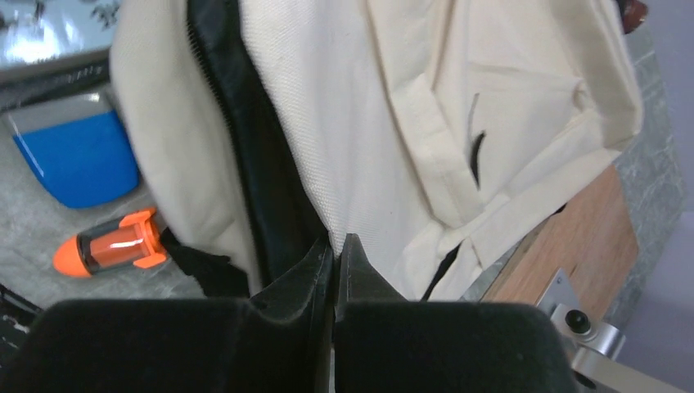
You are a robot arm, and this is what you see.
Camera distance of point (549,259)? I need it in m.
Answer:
I'd estimate 0.413 meters.
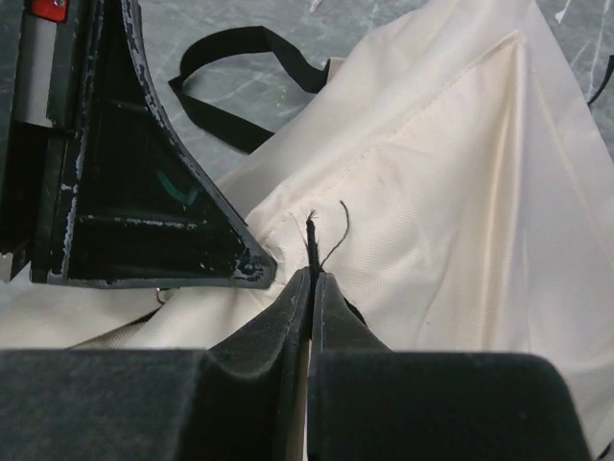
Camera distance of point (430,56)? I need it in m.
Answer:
I'd estimate 0.209 meters.
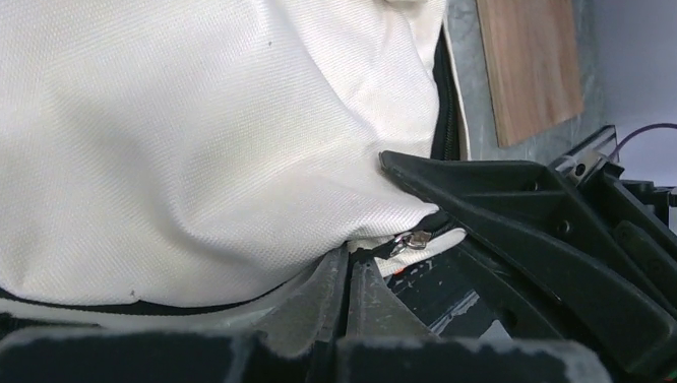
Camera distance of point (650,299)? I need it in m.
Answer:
I'd estimate 0.129 meters.
